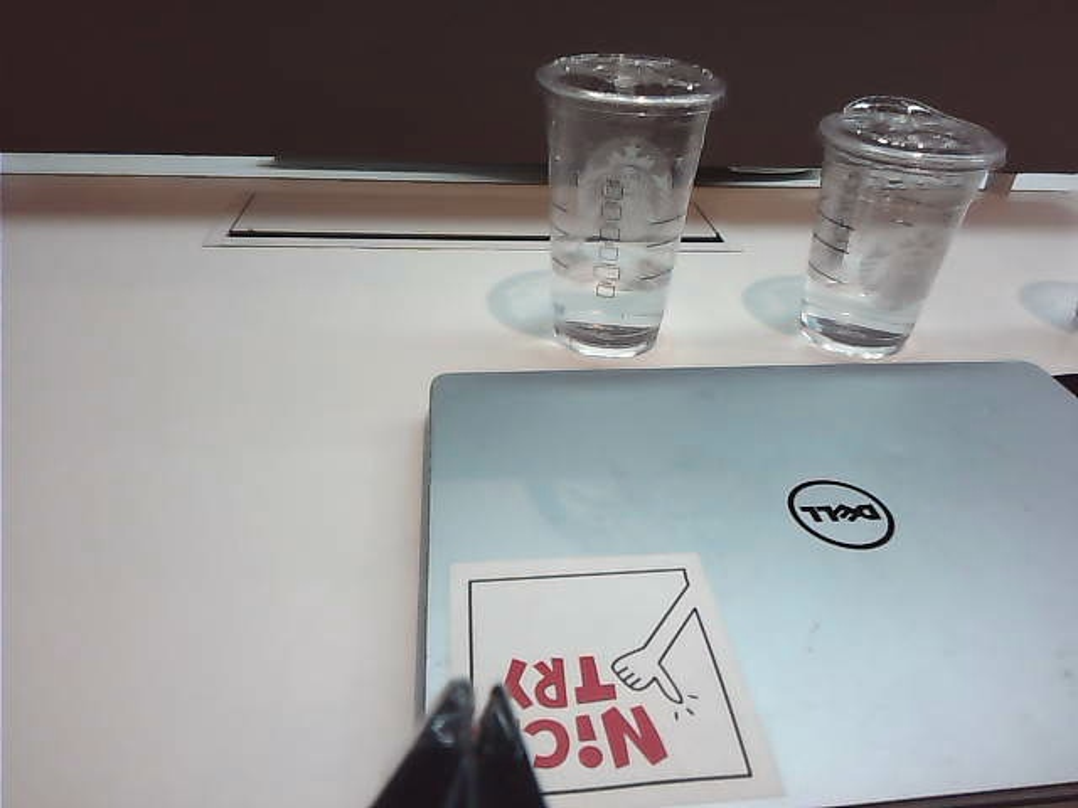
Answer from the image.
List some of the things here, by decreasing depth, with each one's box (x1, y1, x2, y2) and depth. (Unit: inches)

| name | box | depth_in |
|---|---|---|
| clear plastic cup | [800, 96, 1006, 359] | 15.6 |
| clear plastic cup | [537, 54, 724, 357] | 14.5 |
| silver Dell laptop | [423, 364, 1078, 806] | 11.4 |

